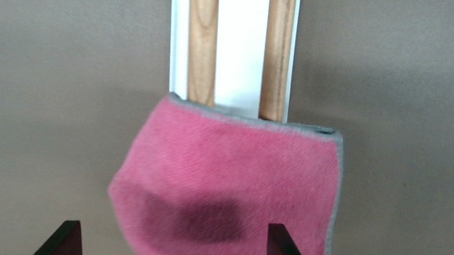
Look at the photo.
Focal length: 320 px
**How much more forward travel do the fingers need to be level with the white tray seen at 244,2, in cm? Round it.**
11

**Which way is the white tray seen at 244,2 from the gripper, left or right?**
right

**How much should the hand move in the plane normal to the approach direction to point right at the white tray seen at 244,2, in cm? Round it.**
5 right, 15 up

